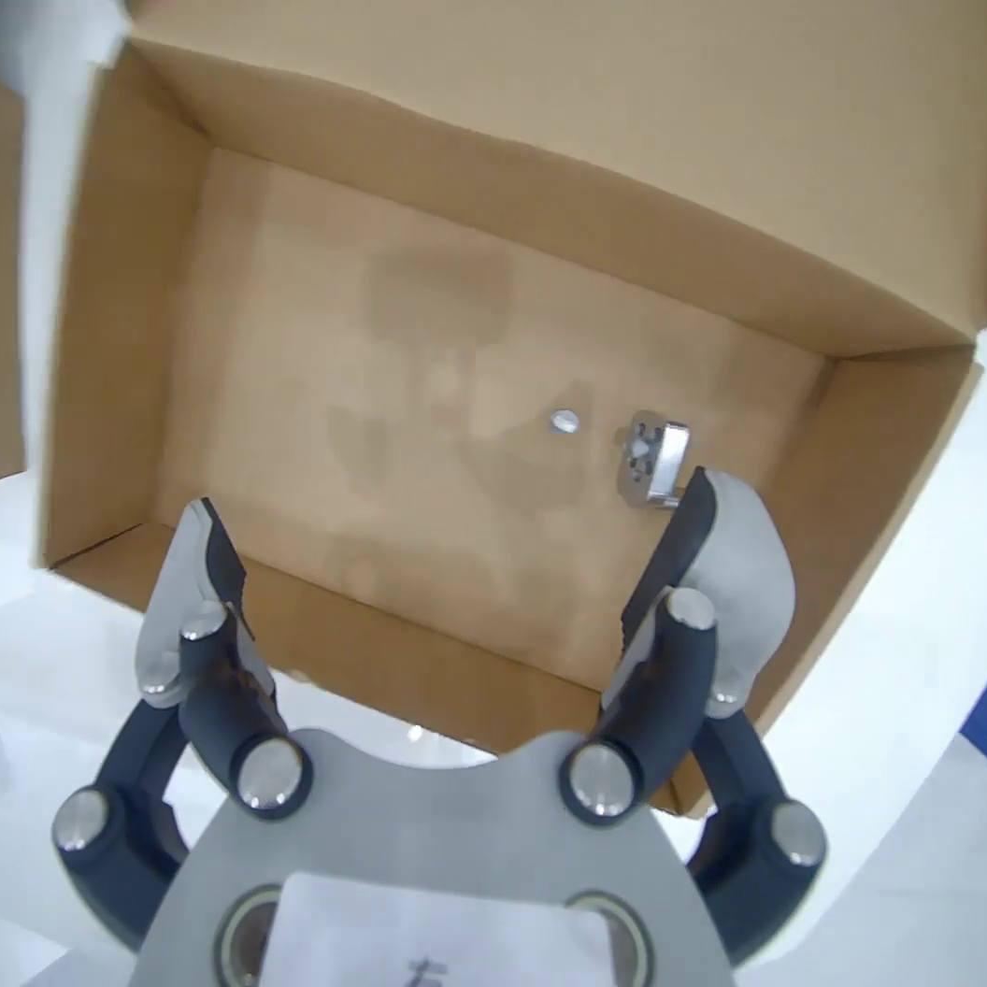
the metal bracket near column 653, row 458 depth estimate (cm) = 19.7
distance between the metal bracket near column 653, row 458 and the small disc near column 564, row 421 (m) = 0.042
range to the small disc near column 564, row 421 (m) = 0.214
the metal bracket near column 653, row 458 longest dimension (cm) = 4.1
